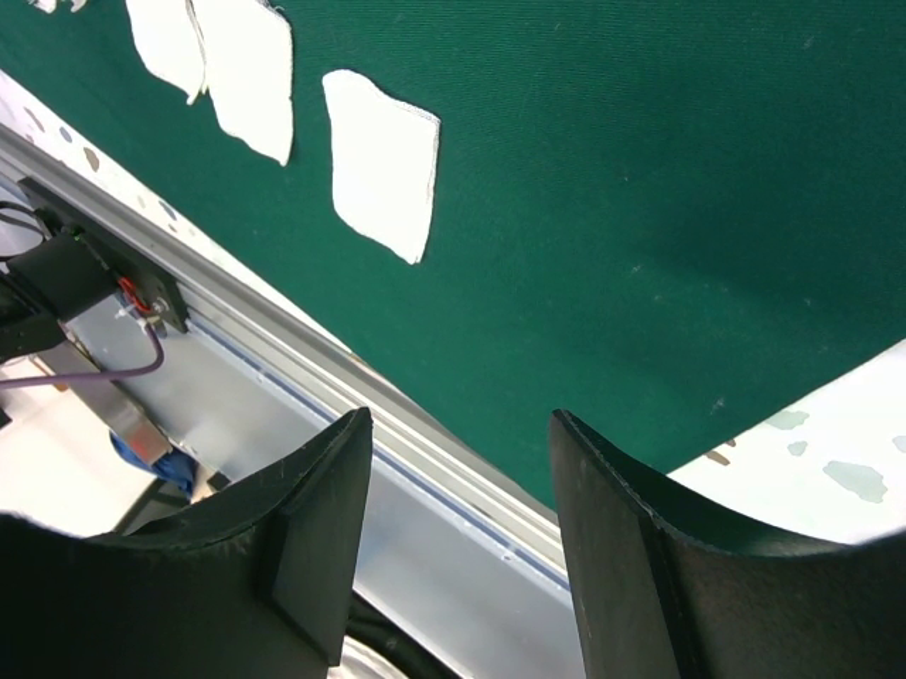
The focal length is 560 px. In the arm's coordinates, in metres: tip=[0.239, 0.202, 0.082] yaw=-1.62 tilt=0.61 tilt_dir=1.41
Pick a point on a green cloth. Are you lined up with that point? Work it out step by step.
Green cloth: pixel (666, 253)
Spot straight below the gripper: (581, 274)
Offset right in the image ≈ 0.025 m
Offset up in the image ≈ 0.019 m
Image right, in the arm's axes = (cos(yaw), sin(yaw)) = (cos(-1.62), sin(-1.62)) = (-0.049, -0.999)
Image up, in the arm's axes = (-sin(yaw), cos(yaw)) = (0.999, -0.049)
Move = offset right × image right + offset up × image up = 0.025 × (-0.049, -0.999) + 0.019 × (0.999, -0.049) = (0.018, -0.026) m
Target = tip + move = (0.239, 0.202) + (0.018, -0.026) = (0.257, 0.176) m
Length of the move = √(0.018² + (-0.026)²) = 0.032 m
Lined up (within 0.02 m)? 0.032 ≥ 0.02, so no
